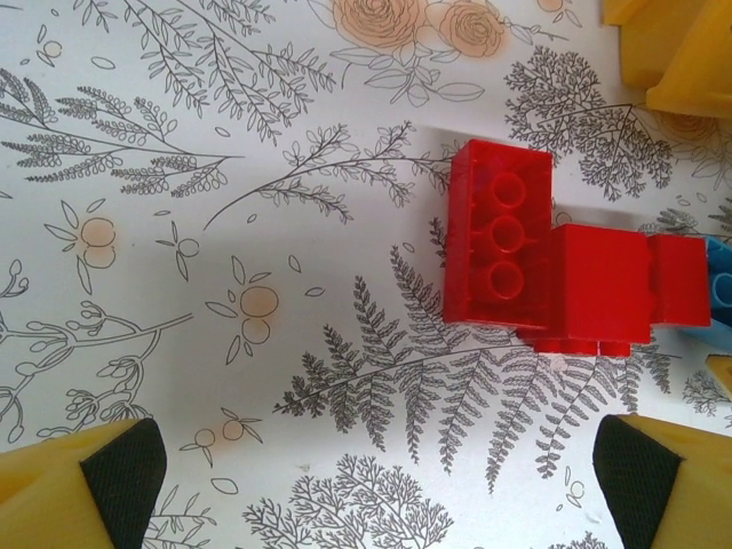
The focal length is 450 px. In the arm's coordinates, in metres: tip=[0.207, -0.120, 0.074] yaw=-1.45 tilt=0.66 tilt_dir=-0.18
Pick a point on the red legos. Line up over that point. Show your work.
Red legos: at (503, 246)
Where the gripper would land: (336, 405)
Offset right in the picture ≈ 0.055 m
Offset up in the picture ≈ 0.053 m
Picture right, in the arm's axes = (cos(yaw), sin(yaw)) = (cos(-1.45), sin(-1.45)) = (0.121, -0.993)
Picture up, in the arm's axes = (-sin(yaw), cos(yaw)) = (0.993, 0.121)
Move = offset right * picture right + offset up * picture up = 0.055 * (0.121, -0.993) + 0.053 * (0.993, 0.121) = (0.059, -0.048) m
New position = tip + move = (0.207, -0.120) + (0.059, -0.048) = (0.266, -0.168) m
Length of the move = sqrt(0.059^2 + (-0.048)^2) = 0.076 m
Lined up before the move (within 0.02 m)? 0.076 >= 0.02, so no
